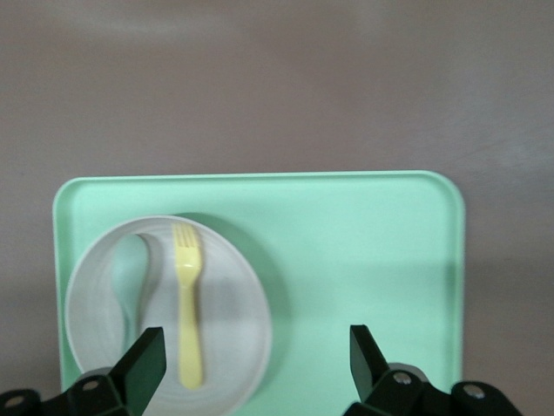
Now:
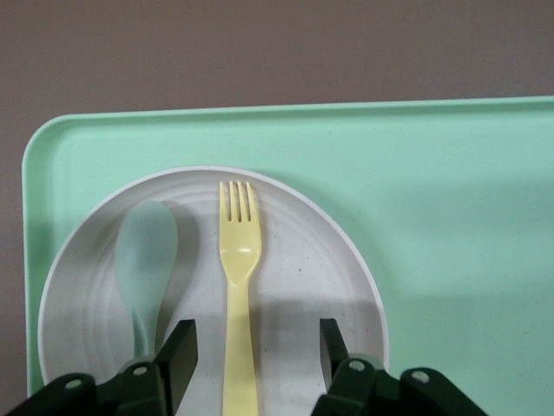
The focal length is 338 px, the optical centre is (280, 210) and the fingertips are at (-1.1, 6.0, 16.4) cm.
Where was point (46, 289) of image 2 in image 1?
[69, 290]
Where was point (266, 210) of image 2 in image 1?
[203, 240]
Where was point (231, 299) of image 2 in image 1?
[182, 295]
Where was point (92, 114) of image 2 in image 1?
[95, 178]
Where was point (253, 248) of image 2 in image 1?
[193, 264]
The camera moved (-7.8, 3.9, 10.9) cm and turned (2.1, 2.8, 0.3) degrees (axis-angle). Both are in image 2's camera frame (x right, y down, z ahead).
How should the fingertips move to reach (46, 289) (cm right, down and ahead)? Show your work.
In image 1: (69, 290)
Lens distortion: small, but the shift is too small to rely on once the turn is undone
Estimated depth ≈ 19.1 cm
Right of the camera ≈ -13.4 cm
Down from the camera ≈ 4.5 cm
From the fingertips = (right, down, depth) - fingertips = (-13.4, 4.5, 19.1) - (-1.1, 6.0, 16.4) = (-12.3, -1.5, 2.7) cm
Is that point where the fingertips would close? no
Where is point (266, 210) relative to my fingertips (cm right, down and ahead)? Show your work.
In image 1: (203, 240)
Lens distortion: small
With the camera's turn undone = (203, 240) rotated by (-2.1, -2.8, -0.3) degrees = (185, 253)
Shift in x = 185 - 266 = -81 px
Pixels from centre = 185 - 280 = -95 px
Depth = (focal length · move right - pixels from centre · move ahead) / shift = (338 · (-7.8) - (-95) · 10.9) / (-81) = (-2636.4 - (-1035.5)) / (-81) = -1600.9 / (-81) = 19.8 cm
Right of the camera = (x - centre x) · depth / focal length = (266 - 280) · 19.8 / 338 = -0.8 cm
Down from the camera = (y - centre y) · depth / focal length = (210 - 210) · 19.8 / 338 = 0.0 cm
From the fingertips = (right, down, depth) - fingertips = (-0.8, 0.0, 19.8) - (-1.1, 6.0, 16.4) = (0.3, -6.0, 3.4) cm
Is that point where the fingertips would close? no
